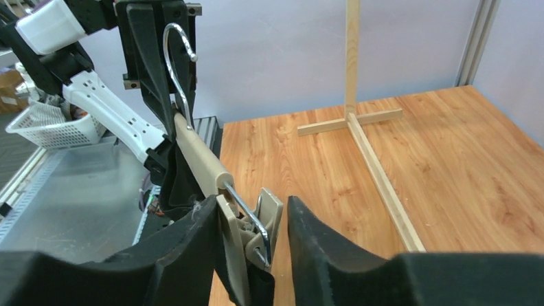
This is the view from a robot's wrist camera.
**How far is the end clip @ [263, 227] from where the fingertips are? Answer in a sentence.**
Distance from the claw tips to the end clip @ [263, 227] is estimated at 1.9 centimetres.

